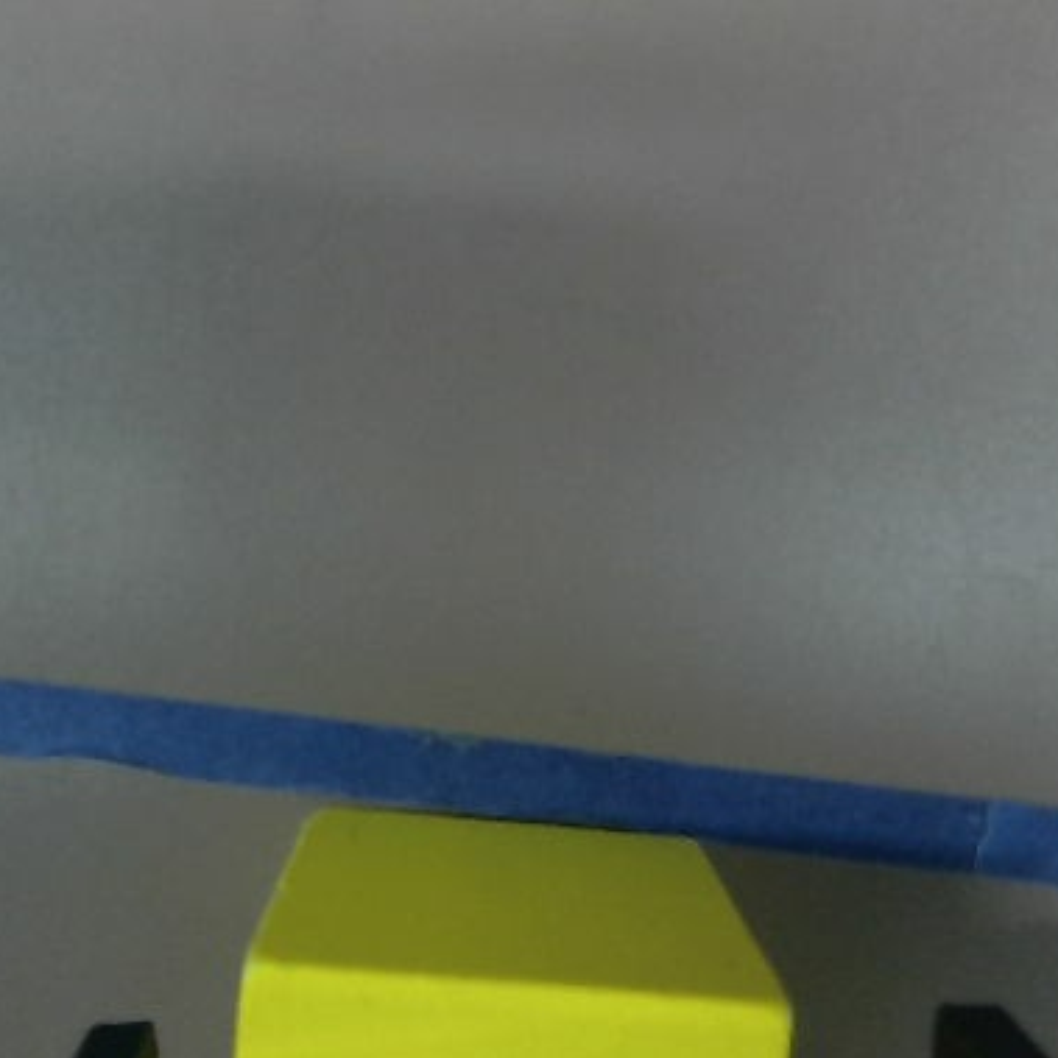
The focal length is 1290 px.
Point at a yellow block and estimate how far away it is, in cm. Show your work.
Position in the image: (512, 1039)
Edge pixels: (235, 1027), (790, 1041)
Size in the image = sqrt((790 - 235)^2 + (1041 - 1027)^2) = 555 px
Actual size ≈ 5.2 cm
Depth = focal length * actual size / size in the image = 1290 * 5.2 / 555 = 12.1 cm
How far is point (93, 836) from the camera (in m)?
0.174
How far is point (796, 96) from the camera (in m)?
0.166
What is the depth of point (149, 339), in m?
0.169
